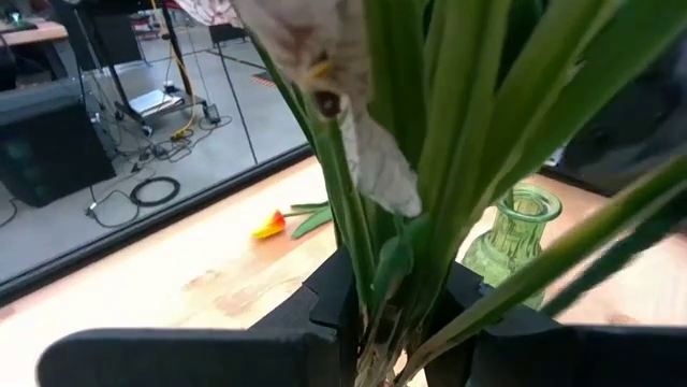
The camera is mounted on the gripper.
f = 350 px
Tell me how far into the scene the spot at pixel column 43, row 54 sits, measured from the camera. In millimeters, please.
2191 millimeters
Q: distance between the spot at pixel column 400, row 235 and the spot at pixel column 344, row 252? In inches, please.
1.1 inches
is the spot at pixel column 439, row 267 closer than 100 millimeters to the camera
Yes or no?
yes
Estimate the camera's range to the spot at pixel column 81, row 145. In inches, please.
85.0 inches
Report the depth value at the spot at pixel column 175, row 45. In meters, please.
3.003 meters
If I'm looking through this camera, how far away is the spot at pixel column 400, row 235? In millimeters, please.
68 millimeters
